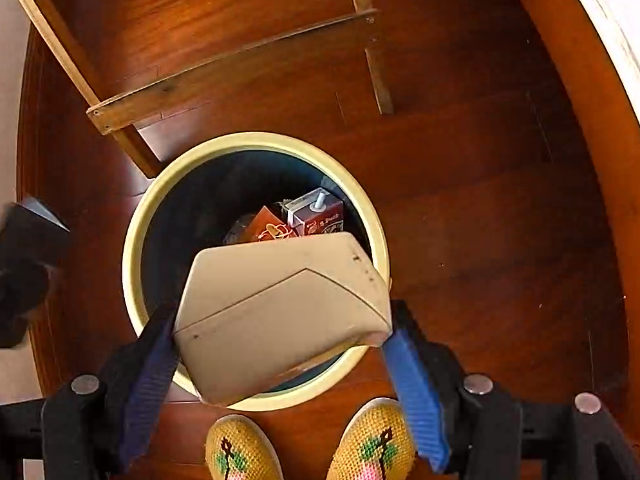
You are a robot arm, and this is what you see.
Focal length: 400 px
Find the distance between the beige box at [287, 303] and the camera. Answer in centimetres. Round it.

Measured from the camera, the beige box at [287, 303] is 10 centimetres away.

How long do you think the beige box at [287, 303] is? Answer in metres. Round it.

End to end, the beige box at [287, 303] spans about 0.06 metres.

